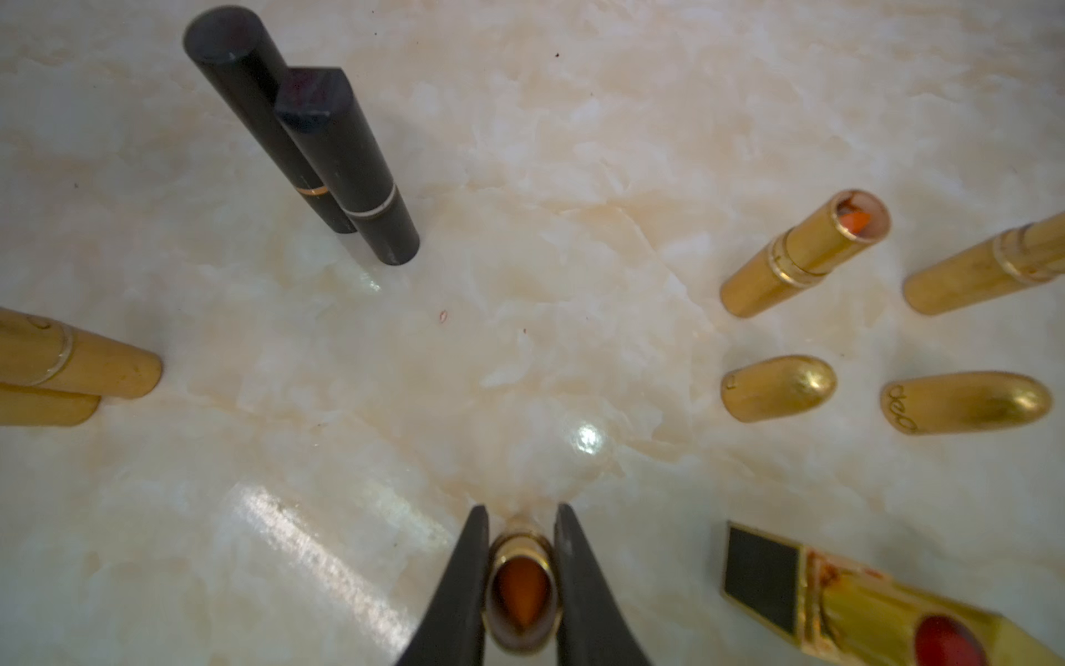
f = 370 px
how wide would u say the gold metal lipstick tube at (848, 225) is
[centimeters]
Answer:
1.8 cm
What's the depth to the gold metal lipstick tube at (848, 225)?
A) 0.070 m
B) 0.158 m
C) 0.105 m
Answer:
C
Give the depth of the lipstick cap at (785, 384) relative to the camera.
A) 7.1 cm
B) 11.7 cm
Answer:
B
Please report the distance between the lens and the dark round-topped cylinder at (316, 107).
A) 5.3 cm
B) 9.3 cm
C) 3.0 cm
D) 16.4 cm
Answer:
B
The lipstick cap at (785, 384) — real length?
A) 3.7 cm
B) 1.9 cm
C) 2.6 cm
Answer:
A
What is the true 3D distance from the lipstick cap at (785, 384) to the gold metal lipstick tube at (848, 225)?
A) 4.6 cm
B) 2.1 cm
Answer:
A
